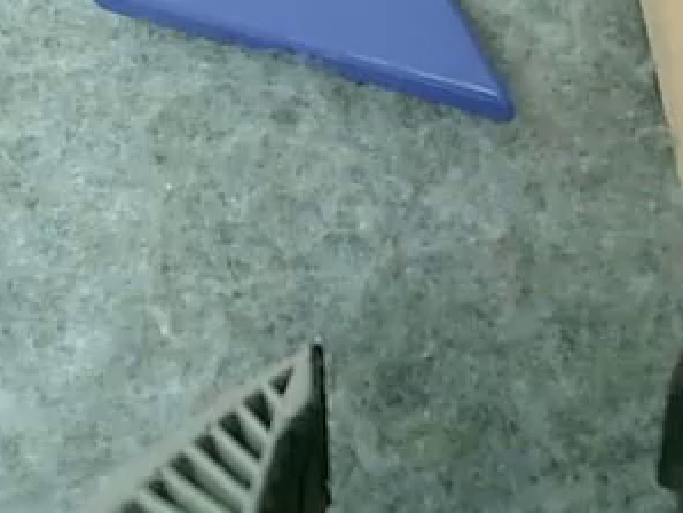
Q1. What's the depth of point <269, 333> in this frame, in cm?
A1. about 12.2 cm

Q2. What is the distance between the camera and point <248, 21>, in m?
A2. about 0.127 m

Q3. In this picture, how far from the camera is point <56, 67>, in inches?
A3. about 5.2 in

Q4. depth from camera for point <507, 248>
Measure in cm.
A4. about 12.2 cm

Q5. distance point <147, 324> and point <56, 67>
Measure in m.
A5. about 0.035 m

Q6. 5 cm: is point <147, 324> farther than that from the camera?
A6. yes

